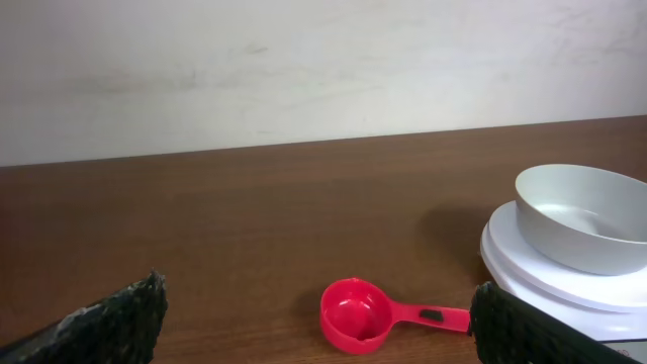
(1) Estimate how much forward motion is left before the fingertips draw even with the red scoop at pixel 360,312.
A: 486 millimetres B: 254 millimetres C: 133 millimetres D: 69 millimetres
Solution: C: 133 millimetres
(2) Tell me how far into the scene the white bowl at pixel 580,202 sits, measured from the camera.
A: 327 millimetres B: 106 millimetres C: 574 millimetres D: 186 millimetres
Solution: A: 327 millimetres
(3) Up or down from the gripper's aim in the wrist cam: how far to the red scoop at pixel 360,312?
A: up 152 millimetres B: down 152 millimetres
Solution: B: down 152 millimetres
